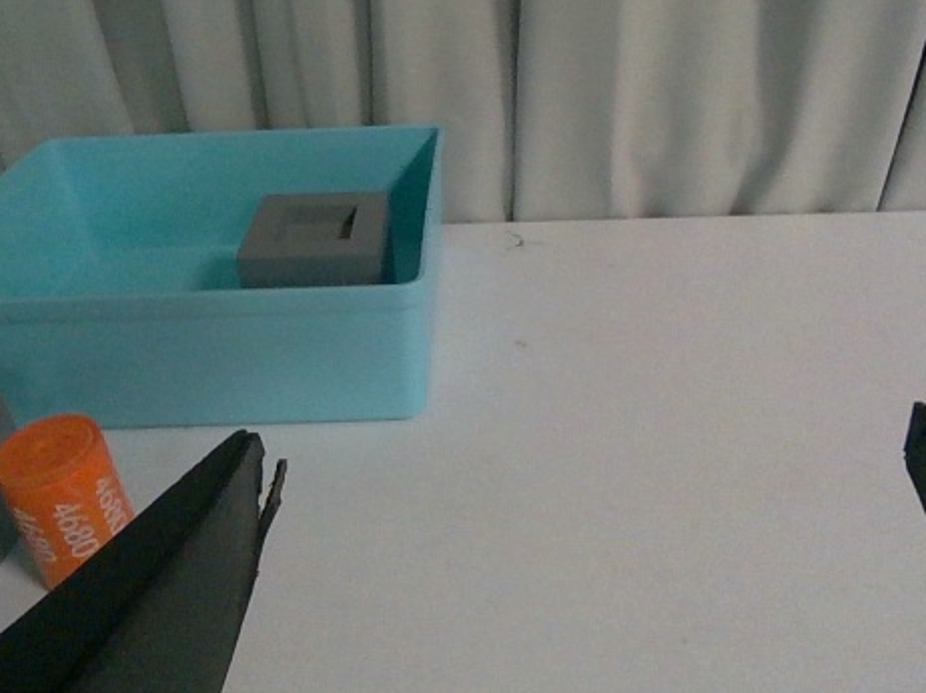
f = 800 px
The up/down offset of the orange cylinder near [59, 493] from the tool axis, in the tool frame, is 193 mm down.
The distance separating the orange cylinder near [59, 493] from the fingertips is 325 mm.
